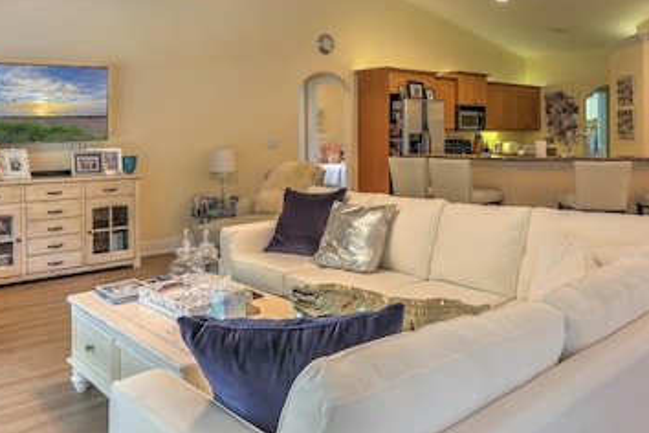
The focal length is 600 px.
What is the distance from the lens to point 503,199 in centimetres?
572

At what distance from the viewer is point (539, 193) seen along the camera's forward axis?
553cm

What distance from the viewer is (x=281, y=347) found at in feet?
4.35

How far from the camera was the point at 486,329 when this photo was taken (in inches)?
53.5

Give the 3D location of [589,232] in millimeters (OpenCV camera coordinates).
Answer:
(1262, 65, 2930)

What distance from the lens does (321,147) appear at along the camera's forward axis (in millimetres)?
7843

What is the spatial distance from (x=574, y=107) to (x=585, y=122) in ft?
0.98

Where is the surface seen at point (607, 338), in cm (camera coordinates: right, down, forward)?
(76, 32, 167)

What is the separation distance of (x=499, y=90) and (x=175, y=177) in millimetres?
5602

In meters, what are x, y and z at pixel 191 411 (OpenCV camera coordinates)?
(-0.32, 0.46, 1.45)

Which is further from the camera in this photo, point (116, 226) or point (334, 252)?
point (116, 226)

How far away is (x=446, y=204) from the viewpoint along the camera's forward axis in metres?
3.49

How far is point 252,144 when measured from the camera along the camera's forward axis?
6761mm

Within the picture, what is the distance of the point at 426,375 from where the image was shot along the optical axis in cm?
118

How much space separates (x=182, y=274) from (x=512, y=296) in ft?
5.48

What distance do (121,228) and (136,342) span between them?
11.0 ft

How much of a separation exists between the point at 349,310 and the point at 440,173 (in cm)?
385

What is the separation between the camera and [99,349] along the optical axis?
109 inches

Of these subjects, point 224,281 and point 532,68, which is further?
point 532,68

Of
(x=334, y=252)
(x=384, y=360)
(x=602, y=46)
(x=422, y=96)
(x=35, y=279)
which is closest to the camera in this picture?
(x=384, y=360)

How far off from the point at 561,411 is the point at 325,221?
8.89 feet

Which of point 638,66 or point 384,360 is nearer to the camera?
point 384,360

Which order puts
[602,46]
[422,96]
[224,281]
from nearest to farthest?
[224,281], [422,96], [602,46]
